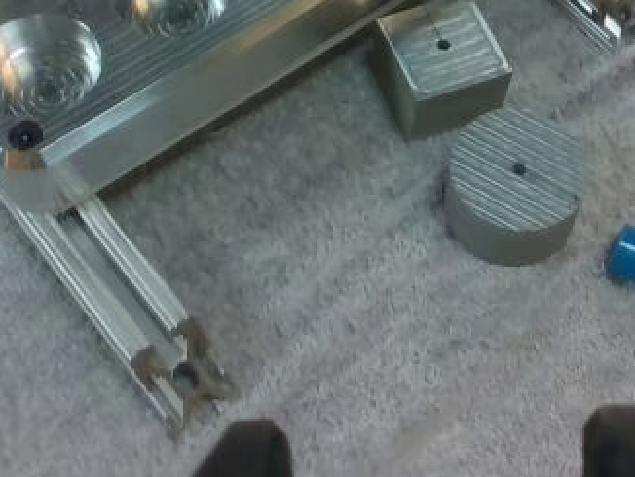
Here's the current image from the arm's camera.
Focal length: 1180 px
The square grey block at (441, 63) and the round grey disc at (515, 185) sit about five centimetres from each other.
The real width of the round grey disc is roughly five centimetres.
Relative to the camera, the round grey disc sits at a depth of forty centimetres.
